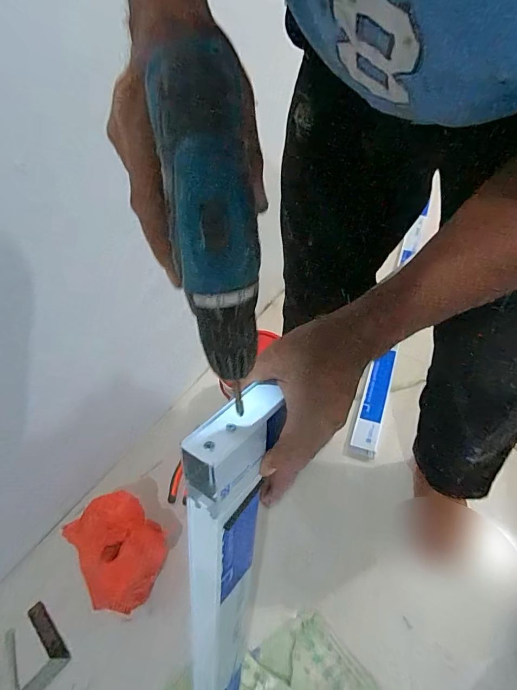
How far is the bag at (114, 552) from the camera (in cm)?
78.8
